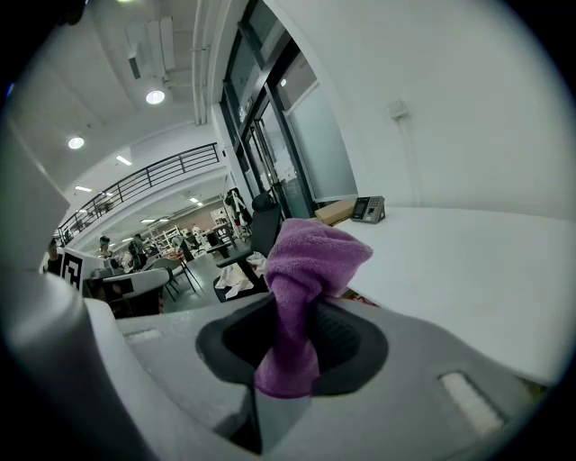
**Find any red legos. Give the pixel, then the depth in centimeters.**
I don't see the red legos anywhere in the frame.

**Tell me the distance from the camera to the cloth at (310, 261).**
About 9 centimetres.

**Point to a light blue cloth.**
I don't see the light blue cloth anywhere in the frame.

